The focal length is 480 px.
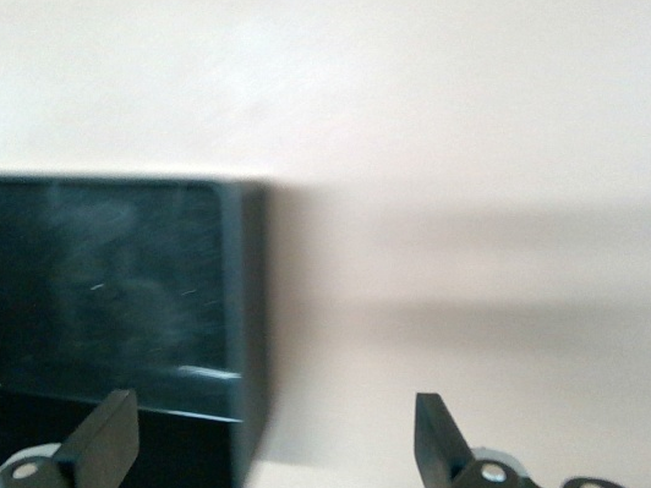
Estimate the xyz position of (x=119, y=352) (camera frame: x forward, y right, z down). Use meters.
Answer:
(0.425, -0.187, 0.099)

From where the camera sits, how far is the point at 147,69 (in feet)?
1.246

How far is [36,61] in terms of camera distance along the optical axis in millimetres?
397

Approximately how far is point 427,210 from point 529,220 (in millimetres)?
74

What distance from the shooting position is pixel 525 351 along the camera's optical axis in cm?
37.2

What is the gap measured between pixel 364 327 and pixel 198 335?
0.143 m

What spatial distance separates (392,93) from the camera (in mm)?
350

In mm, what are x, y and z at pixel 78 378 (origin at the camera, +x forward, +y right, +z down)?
(438, -232, 126)

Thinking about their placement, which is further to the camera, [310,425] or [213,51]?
[310,425]

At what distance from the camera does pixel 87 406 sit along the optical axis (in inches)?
17.13

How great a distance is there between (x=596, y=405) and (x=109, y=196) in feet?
1.401

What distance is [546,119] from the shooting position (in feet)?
1.099

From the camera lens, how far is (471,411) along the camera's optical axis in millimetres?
391

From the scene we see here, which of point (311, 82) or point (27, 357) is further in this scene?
point (27, 357)

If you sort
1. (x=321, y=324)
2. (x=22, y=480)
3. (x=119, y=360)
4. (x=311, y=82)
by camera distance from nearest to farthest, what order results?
(x=22, y=480)
(x=311, y=82)
(x=321, y=324)
(x=119, y=360)

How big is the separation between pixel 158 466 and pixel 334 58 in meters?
0.337

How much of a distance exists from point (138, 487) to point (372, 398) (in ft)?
0.628

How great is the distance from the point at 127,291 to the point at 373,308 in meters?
0.214

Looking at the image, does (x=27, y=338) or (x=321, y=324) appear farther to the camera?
(x=27, y=338)

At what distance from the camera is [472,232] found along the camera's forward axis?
1.184 feet

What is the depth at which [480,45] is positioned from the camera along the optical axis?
333mm

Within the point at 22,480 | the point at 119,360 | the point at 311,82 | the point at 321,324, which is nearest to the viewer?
the point at 22,480

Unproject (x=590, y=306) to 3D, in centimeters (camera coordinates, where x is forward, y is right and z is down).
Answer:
(35.7, 19.7, 4.6)
